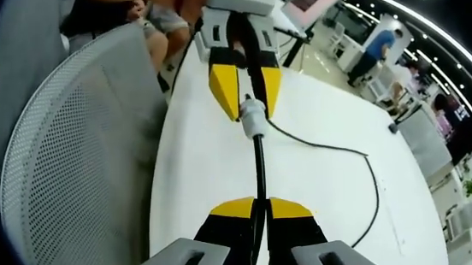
Edge to edge, how wide is the gland? Tell me briefly. Answer: 0.7 inches or so.
